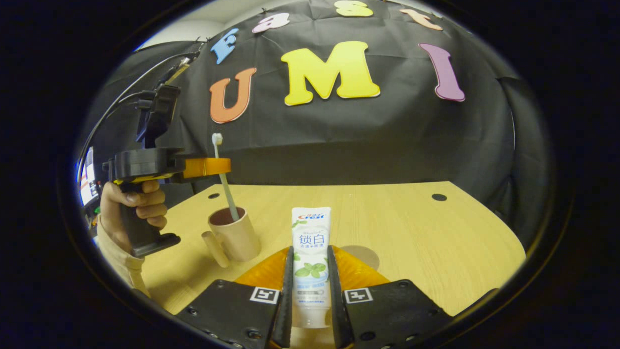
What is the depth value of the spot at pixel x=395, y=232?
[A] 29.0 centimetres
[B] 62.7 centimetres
[A]
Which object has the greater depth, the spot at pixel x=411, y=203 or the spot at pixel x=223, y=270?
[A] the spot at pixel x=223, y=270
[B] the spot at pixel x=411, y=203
[B]
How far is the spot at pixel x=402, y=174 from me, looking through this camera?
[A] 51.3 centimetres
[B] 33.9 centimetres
[A]
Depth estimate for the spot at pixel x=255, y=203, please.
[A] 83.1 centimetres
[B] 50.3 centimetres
[B]
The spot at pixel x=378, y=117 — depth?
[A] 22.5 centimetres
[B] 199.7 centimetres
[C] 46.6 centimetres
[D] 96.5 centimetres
[C]
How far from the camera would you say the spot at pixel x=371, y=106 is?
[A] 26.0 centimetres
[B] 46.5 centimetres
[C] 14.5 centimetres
[B]
